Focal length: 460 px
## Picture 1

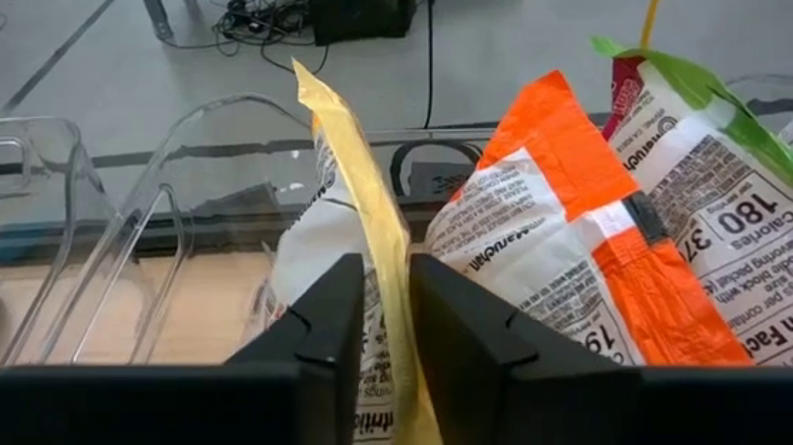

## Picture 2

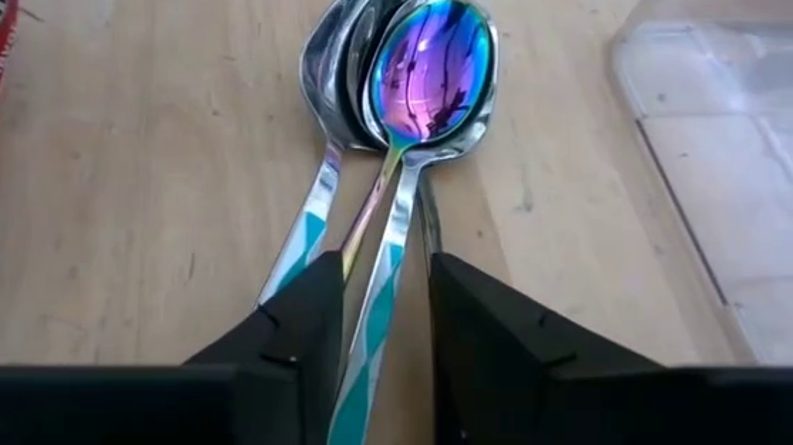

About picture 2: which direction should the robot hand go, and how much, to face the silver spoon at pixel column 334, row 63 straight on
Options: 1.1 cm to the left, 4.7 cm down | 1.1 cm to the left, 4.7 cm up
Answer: 1.1 cm to the left, 4.7 cm up
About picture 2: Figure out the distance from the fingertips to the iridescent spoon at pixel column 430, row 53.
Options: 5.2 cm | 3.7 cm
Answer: 5.2 cm
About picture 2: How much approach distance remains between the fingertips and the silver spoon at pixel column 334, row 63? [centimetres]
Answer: 1.0 cm.
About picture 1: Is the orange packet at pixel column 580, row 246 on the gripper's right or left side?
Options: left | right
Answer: right
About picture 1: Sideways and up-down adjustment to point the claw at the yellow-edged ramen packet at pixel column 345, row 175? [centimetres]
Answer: 0.9 cm to the left, 1.8 cm up.
